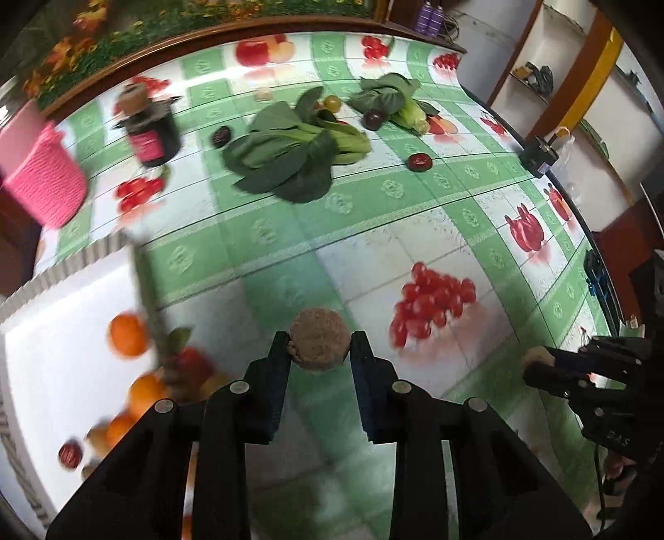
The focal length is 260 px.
Direction check: does moving the round brown rough fruit @ x=319, y=342 to the dark jar mean going left or right in the image? Left.
With the green grape as the fixed target, is the round brown rough fruit @ x=319, y=342 moved down or up in the image? Up.
Which side of the dark jar is the green grape on in the image, left or right? Right.
The green grape is where the round brown rough fruit @ x=319, y=342 needs to go. Does it have to move closer to the camera or farther from the camera? Farther.
